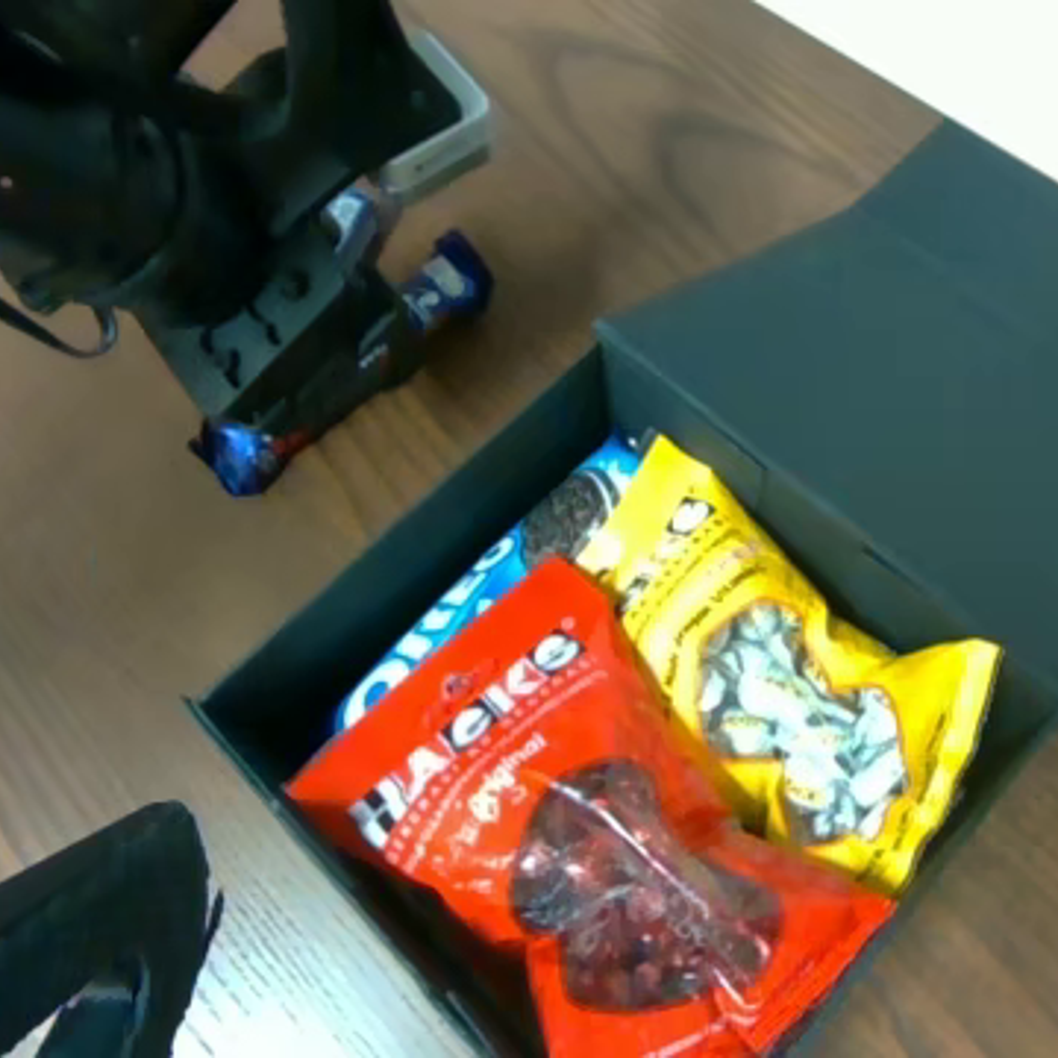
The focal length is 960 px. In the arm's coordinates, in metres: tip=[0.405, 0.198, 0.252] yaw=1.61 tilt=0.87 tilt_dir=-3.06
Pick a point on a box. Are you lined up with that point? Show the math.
Box: pixel (971, 386)
Going straight down, the gripper lands at: (681, 939)
Error right in the image ≈ 0.113 m
Error up in the image ≈ 0.201 m
Image right, in the arm's axes = (cos(yaw), sin(yaw)) = (cos(1.61), sin(1.61)) = (-0.039, 0.999)
Image up, in the arm's axes = (-sin(yaw), cos(yaw)) = (-0.999, -0.039)
Move = error right * image right + error up * image up = 0.113 * (-0.039, 0.999) + 0.201 * (-0.999, -0.039) = (-0.205, 0.105) m
Goal = tip + move = (0.405, 0.198) + (-0.205, 0.105) = (0.200, 0.303) m
Distance to move = sqrt((-0.205)^2 + 0.105^2) = 0.230 m
Lined up (within 0.02 m)? 0.230 >= 0.02, so no
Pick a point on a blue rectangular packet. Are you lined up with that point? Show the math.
Blue rectangular packet: pixel (565, 515)
Going straight down, the gripper lands at: (681, 939)
Error right in the image ≈ -0.042 m
Error up in the image ≈ 0.142 m
Image right, in the arm's axes = (cos(yaw), sin(yaw)) = (cos(1.61), sin(1.61)) = (-0.039, 0.999)
Image up, in the arm's axes = (-sin(yaw), cos(yaw)) = (-0.999, -0.039)
Move = error right * image right + error up * image up = -0.042 * (-0.039, 0.999) + 0.142 * (-0.999, -0.039) = (-0.140, -0.047) m
Goal = tip + move = (0.405, 0.198) + (-0.140, -0.047) = (0.265, 0.151) m
Distance to move = sqrt((-0.140)^2 + (-0.047)^2) = 0.148 m
Lined up (within 0.02 m)? 0.148 >= 0.02, so no
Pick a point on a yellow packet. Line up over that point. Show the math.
Yellow packet: pixel (833, 721)
Going straight down, the gripper lands at: (681, 939)
Error right in the image ≈ 0.049 m
Error up in the image ≈ 0.066 m
Image right, in the arm's axes = (cos(yaw), sin(yaw)) = (cos(1.61), sin(1.61)) = (-0.039, 0.999)
Image up, in the arm's axes = (-sin(yaw), cos(yaw)) = (-0.999, -0.039)
Move = error right * image right + error up * image up = 0.049 * (-0.039, 0.999) + 0.066 * (-0.999, -0.039) = (-0.068, 0.046) m
Goal = tip + move = (0.405, 0.198) + (-0.068, 0.046) = (0.337, 0.244) m
Distance to move = sqrt((-0.068)^2 + 0.046^2) = 0.082 m
Lined up before the move (within 0.02 m)? 0.082 >= 0.02, so no
